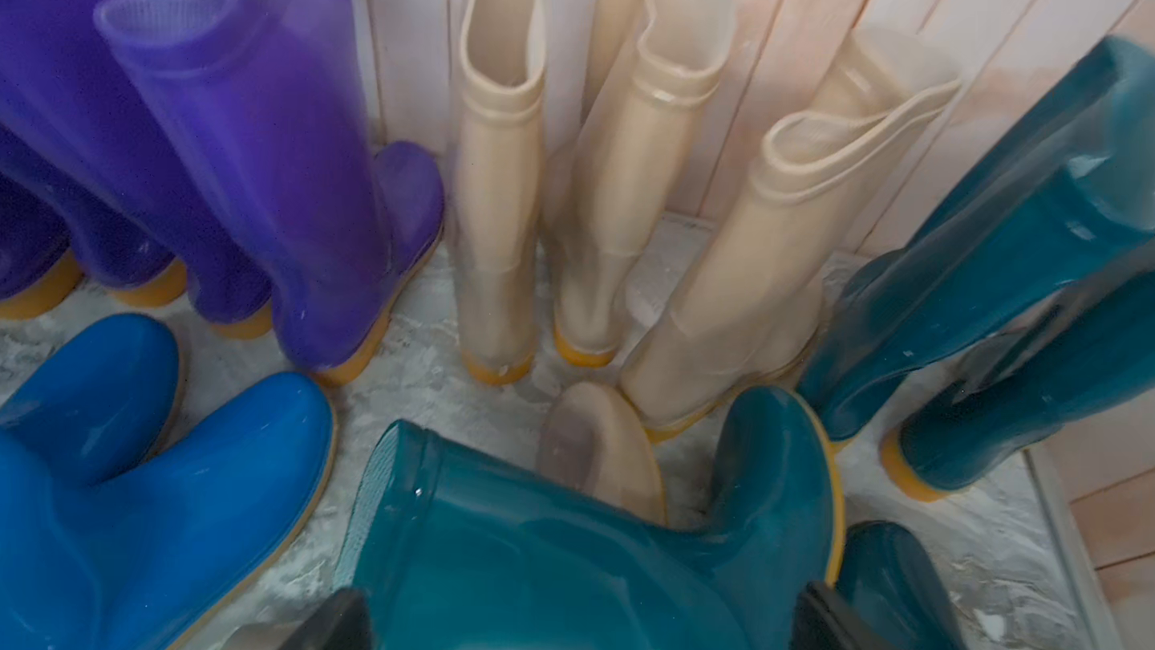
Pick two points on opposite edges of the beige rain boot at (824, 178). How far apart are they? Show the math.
Real span ≈ 28.4 cm
Opposite edges: (665, 439), (911, 37)
Apparent span = √((911 − 665)² + (439 − 37)²) = 471 px
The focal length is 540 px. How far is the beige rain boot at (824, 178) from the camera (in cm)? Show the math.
Distance = focal length × real span ÷ apparent span = 540 × 28.4 ÷ 471 = 32.6 cm
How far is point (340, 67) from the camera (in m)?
0.289
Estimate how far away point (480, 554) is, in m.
0.218
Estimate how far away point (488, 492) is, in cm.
22.6
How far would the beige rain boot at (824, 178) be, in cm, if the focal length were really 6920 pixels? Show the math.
Distance = focal length × real span ÷ apparent span = 6920 × 28.4 ÷ 471 = 417.3 cm
